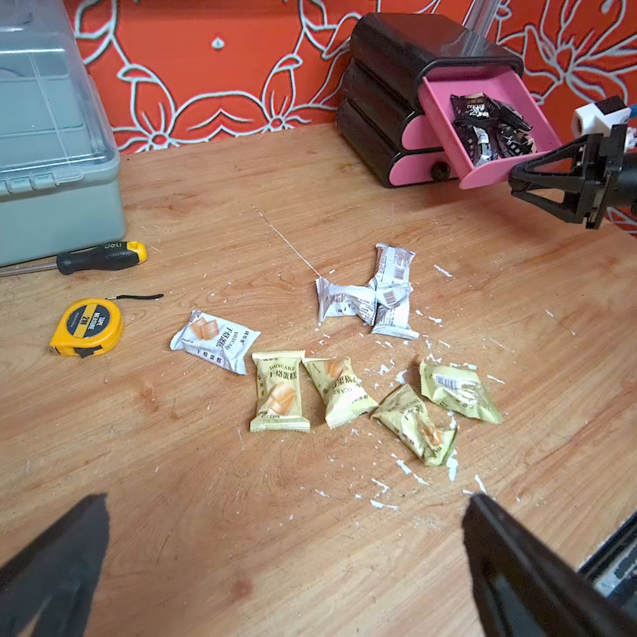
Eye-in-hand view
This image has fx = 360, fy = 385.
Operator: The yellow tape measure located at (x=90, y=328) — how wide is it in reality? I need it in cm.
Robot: 6.3 cm wide.
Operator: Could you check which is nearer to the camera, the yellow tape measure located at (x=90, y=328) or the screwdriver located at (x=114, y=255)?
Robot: The yellow tape measure, it seems.
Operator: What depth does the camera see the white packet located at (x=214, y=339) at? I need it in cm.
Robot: About 36.6 cm from the camera.
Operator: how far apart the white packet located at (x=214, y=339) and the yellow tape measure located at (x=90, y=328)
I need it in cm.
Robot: About 12.3 cm apart.
